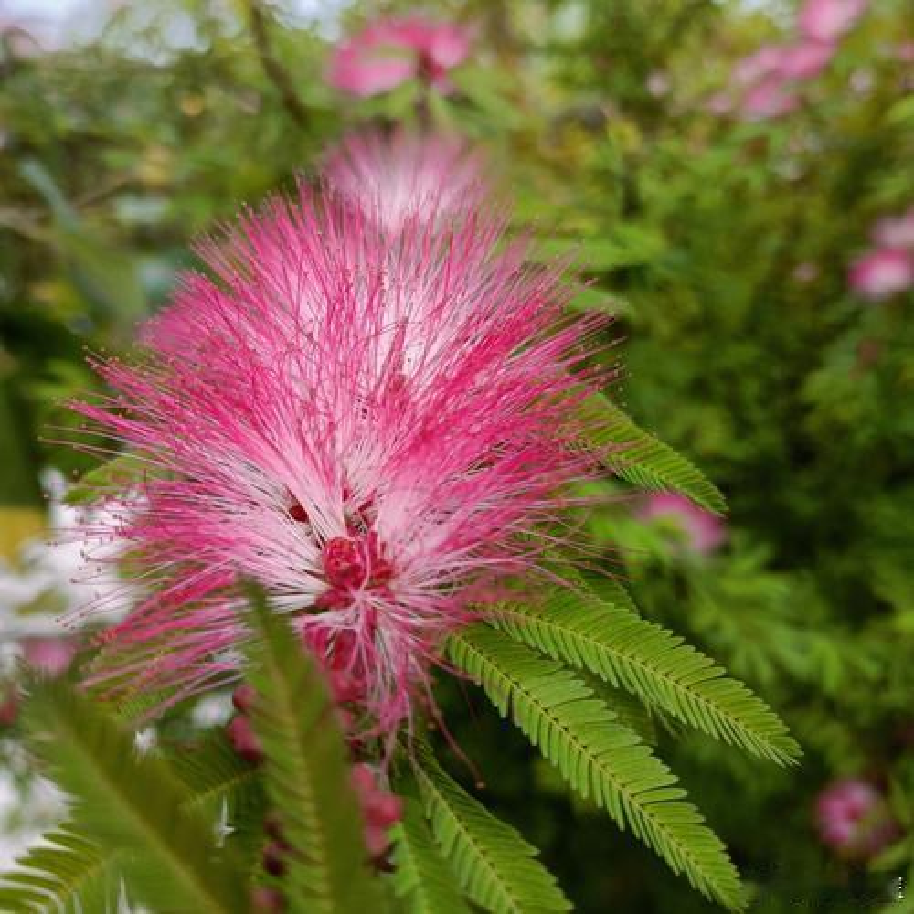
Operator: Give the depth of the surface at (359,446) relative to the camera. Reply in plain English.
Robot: It's about 0.181 metres away.
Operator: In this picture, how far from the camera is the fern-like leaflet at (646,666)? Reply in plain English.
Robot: About 0.169 metres from the camera.
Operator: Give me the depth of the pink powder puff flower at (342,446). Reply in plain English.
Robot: About 0.181 metres.
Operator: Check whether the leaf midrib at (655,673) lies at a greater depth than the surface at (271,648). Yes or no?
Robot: Yes
